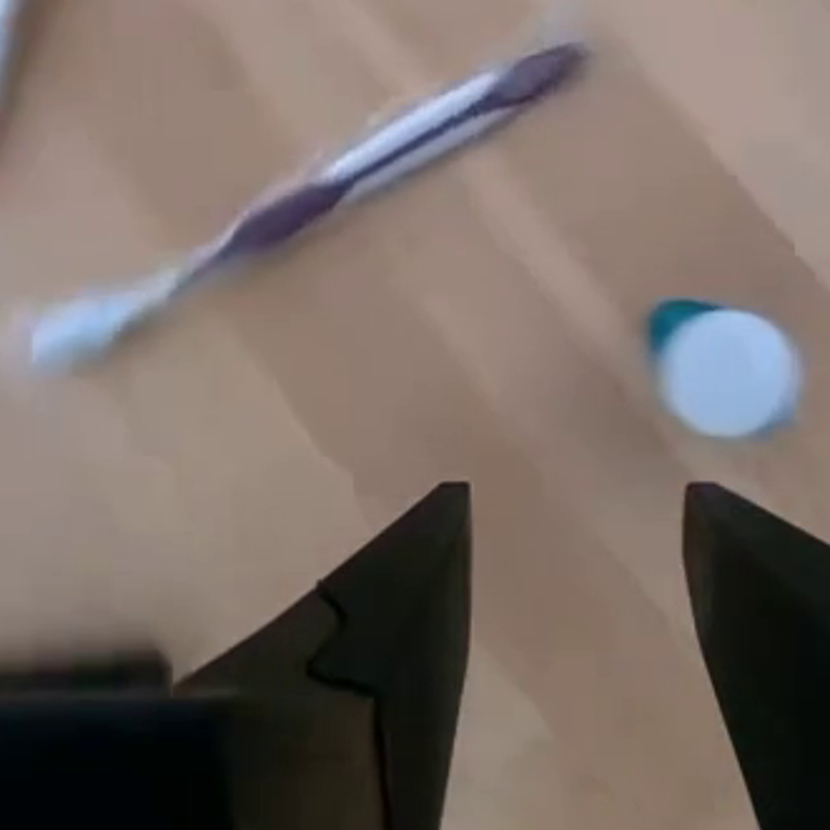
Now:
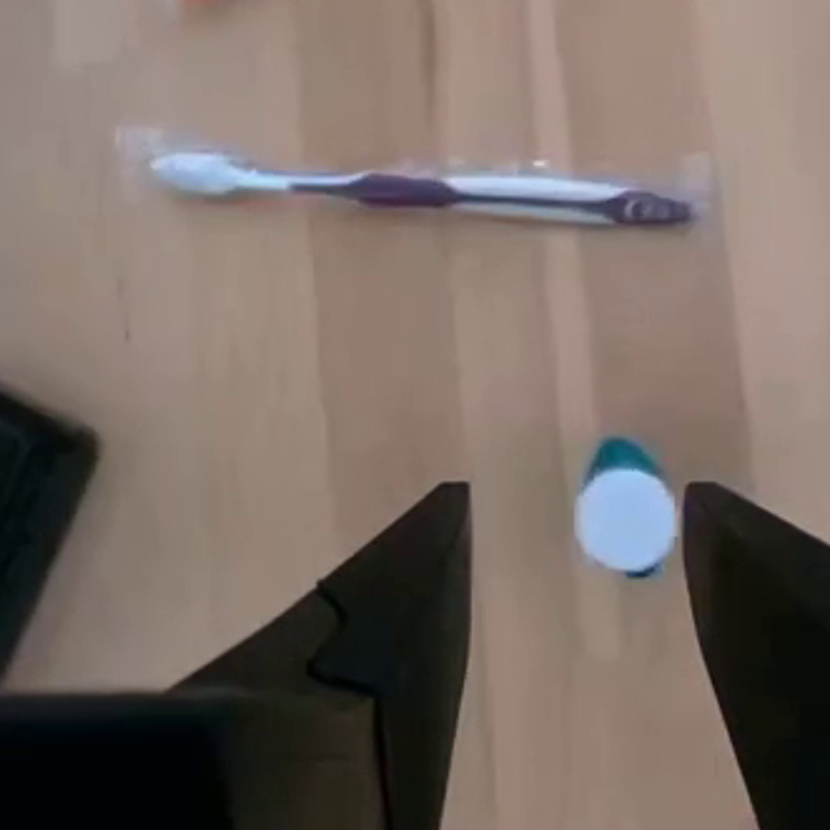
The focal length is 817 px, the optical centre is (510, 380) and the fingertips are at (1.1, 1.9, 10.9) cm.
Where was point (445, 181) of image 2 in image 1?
[319, 180]
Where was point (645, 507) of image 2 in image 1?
[742, 344]
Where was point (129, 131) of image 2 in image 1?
out of view
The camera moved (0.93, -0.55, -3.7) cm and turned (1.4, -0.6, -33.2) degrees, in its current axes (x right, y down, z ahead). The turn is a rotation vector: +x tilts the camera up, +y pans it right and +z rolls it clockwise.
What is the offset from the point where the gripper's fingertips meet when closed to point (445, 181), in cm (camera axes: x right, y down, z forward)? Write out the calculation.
In image 1: (319, 180)
Lens distortion: small
With the camera's turn undone = (319, 180) rotated by (-1.4, 0.6, 33.2) degrees = (463, 132)
Parallax in y = 132 - 181 = -49 px
Pixels from centre = 132 - 380 = -248 px
Depth = (focal length · move down - pixels from centre · move ahead) / parallax = (817 · (-0.55) - (-248) · (-3.7)) / (-49) = (-449.35 - 917.6) / (-49) = -1366.95 / (-49) = 27.9 cm
Right of the camera = (x - centre x) · depth / focal length = (445 - 510) · 27.9 / 817 = -2.2 cm
Down from the camera = (y - centre y) · depth / focal length = (181 - 380) · 27.9 / 817 = -6.8 cm
Offset = (right, down, depth) - fingertips = (-2.2, -6.8, 27.9) - (1.1, 1.9, 10.9) = (-3.3, -8.7, 17.0) cm
Between the fingers? no
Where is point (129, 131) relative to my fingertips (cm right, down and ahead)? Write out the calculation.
In image 1: out of view, so can't triangulate
Depth ≈ 30.1 cm
Right of the camera ≈ -14.2 cm
Down from the camera ≈ -9.2 cm
Offset = (right, down, depth) - fingertips = (-14.2, -9.2, 30.1) - (1.1, 1.9, 10.9) = (-15.3, -11.1, 19.2) cm
Between the fingers? no
